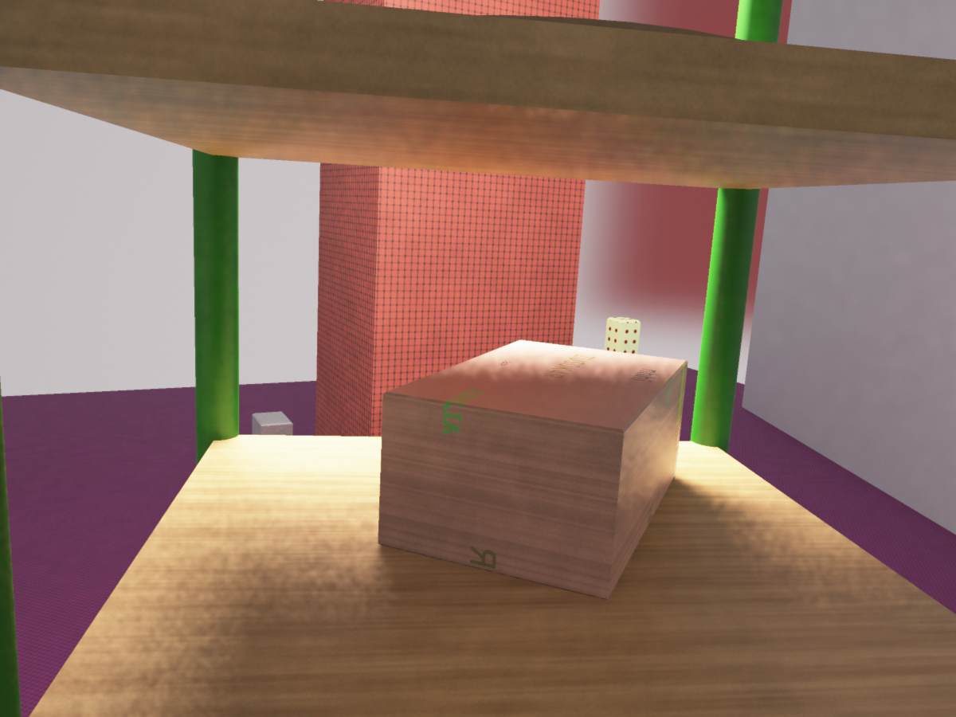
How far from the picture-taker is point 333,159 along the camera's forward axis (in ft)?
1.118

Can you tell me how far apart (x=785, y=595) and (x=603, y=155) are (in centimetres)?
15.5

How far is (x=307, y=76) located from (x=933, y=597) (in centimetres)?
274.4

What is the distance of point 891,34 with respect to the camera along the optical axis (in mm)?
3350

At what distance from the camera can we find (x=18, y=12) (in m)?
0.123

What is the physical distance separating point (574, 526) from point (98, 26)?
185 mm

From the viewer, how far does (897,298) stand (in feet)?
10.643

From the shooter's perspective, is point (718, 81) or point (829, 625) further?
point (829, 625)

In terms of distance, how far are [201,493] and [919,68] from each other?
0.921 ft

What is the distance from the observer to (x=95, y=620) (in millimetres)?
217

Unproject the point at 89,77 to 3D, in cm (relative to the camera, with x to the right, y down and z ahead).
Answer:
(-6.6, -4.8, 13.1)

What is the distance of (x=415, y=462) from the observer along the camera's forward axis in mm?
264

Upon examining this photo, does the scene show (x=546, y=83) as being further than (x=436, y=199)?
No

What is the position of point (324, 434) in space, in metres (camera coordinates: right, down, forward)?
(-0.333, 0.165, 1.674)

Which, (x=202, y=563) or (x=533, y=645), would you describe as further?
(x=202, y=563)

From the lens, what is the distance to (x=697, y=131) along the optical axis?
0.160 meters

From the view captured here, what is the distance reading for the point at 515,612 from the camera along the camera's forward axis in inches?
9.24

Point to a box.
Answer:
[532,461]
